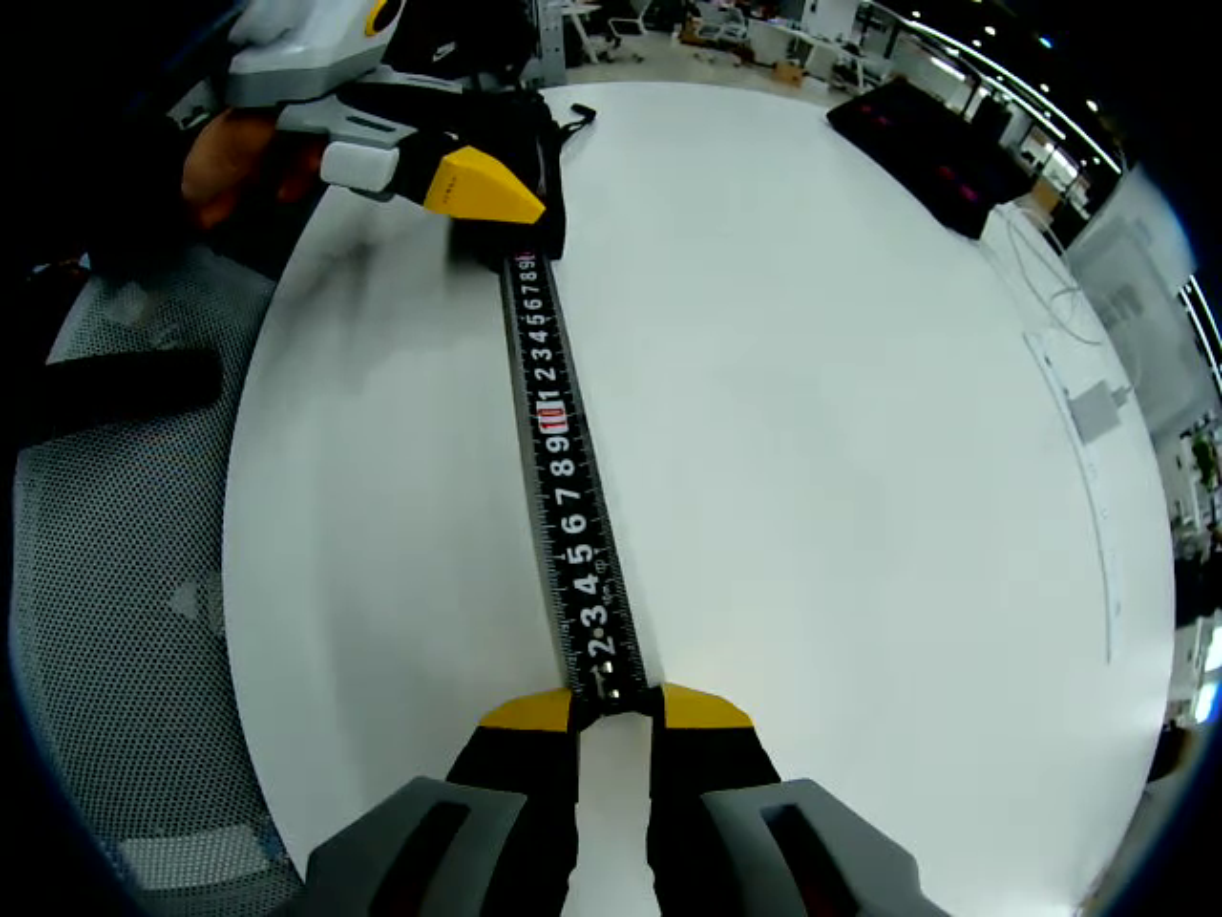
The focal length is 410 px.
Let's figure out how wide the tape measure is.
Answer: 2.2 centimetres
